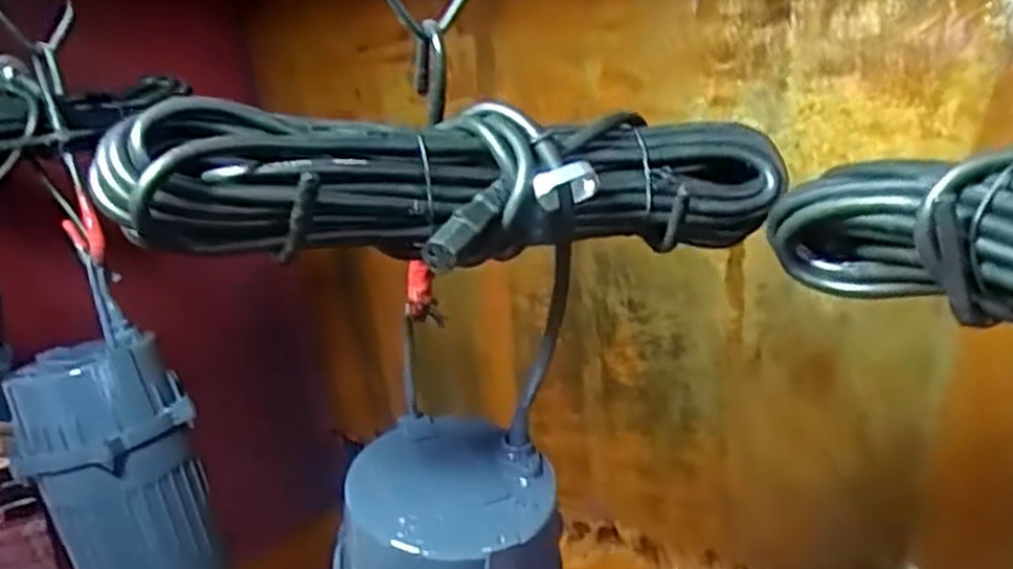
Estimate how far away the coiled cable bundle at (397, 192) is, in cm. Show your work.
Opposite edges: (88, 175), (774, 201)
True size ≈ 34.3 cm
Size in the image = √((774 - 88)² + (201 - 175)²) = 686 px
Focal length ≈ 840 px
Distance = focal length · true size / size in the image = 840 · 34.3 / 686 = 42.0 cm
